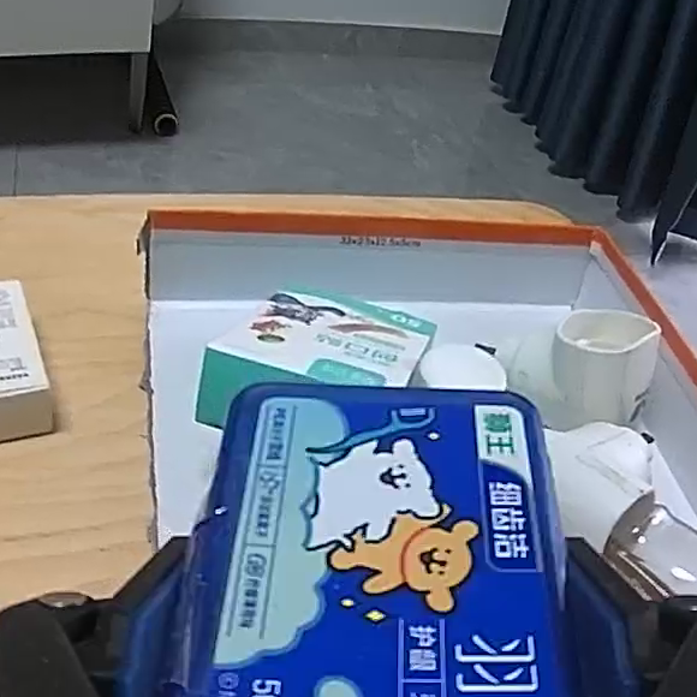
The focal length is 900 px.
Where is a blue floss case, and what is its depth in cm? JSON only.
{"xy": [382, 593], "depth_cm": 12.6}
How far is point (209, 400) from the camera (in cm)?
31.1
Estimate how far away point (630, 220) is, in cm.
143.3
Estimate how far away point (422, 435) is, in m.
0.15
